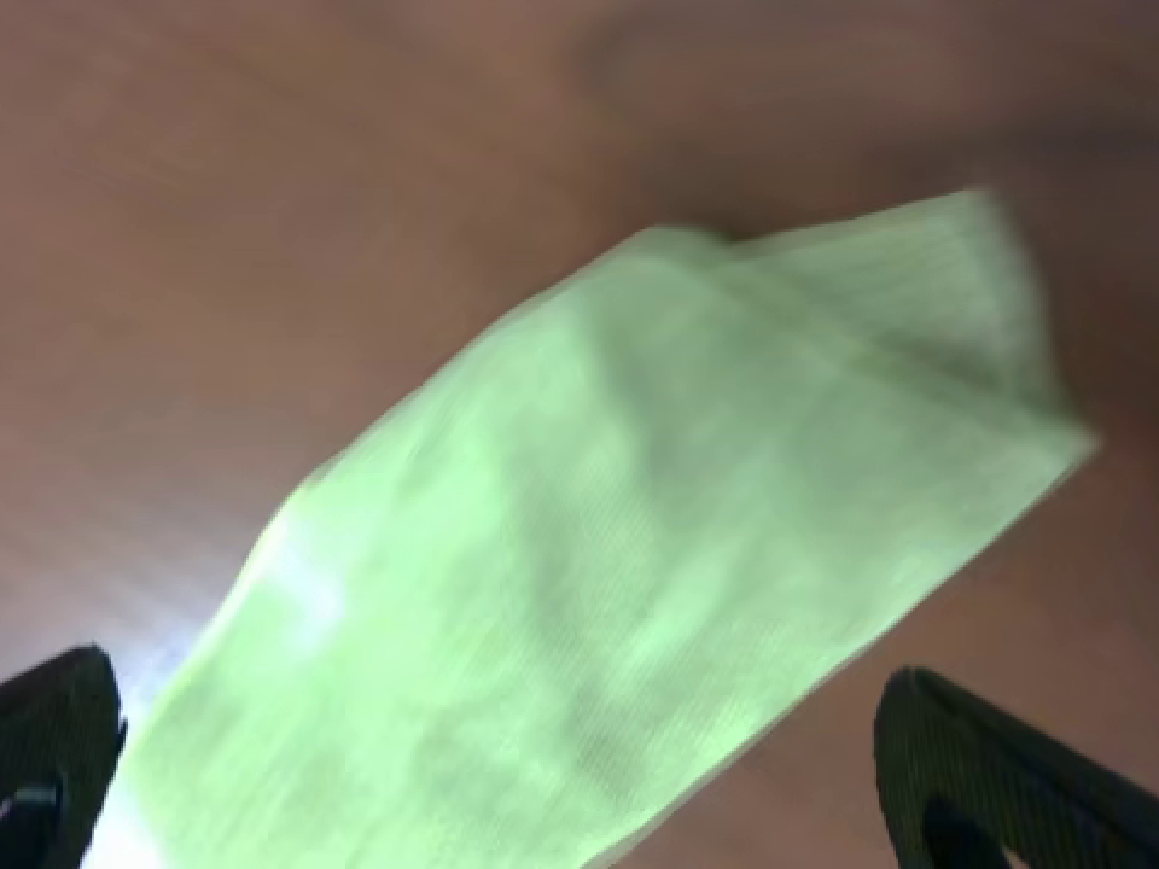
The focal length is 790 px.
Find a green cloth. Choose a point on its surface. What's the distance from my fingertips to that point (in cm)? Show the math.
Where the fingertips would meet: at (491, 718), depth ≈ 9.5 cm
Green cloth: at (679, 486), depth ≈ 24.2 cm
Forward = object depth − fingertip depth = 24.2 − 9.5 = 14.7 cm
Right of the fingertips ≈ 5.8 cm
Down from the fingertips ≈ -1.8 cm
Total distance = √(forward² + right² + down²) = √(14.7² + 5.8² + (-1.8)²) = 15.9 cm
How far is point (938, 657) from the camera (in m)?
0.233
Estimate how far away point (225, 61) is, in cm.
26.0
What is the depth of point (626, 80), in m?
0.249
